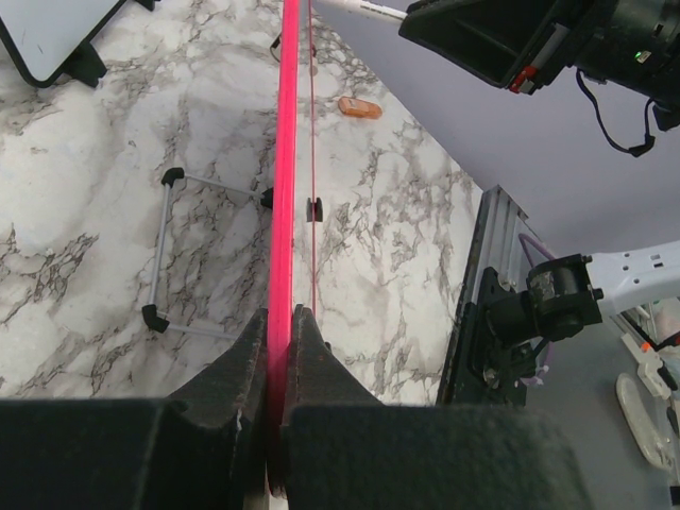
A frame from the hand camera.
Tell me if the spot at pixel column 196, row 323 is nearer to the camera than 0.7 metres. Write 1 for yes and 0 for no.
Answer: 1
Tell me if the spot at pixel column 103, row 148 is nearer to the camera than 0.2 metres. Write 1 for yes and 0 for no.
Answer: 0
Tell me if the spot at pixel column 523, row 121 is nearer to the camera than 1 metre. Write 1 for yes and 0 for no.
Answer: 1
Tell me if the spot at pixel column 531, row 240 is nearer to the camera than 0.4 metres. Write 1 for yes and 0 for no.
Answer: 0
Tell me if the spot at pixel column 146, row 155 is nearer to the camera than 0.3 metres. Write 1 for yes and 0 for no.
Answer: 0
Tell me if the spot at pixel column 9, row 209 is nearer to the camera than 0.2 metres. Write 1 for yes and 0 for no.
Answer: 0
